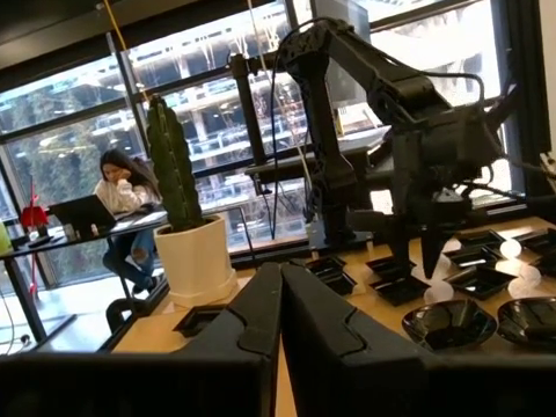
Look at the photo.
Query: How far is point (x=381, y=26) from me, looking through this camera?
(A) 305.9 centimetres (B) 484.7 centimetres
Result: (A) 305.9 centimetres
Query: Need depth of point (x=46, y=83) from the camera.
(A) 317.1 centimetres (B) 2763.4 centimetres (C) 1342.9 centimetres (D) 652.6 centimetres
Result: (A) 317.1 centimetres
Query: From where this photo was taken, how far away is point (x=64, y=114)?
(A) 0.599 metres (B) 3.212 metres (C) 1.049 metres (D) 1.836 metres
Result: (B) 3.212 metres
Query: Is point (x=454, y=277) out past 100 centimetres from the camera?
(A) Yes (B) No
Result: (B) No
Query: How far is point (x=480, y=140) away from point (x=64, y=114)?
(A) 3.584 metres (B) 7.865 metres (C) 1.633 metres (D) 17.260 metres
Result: (A) 3.584 metres
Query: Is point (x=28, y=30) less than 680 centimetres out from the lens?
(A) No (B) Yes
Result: (B) Yes
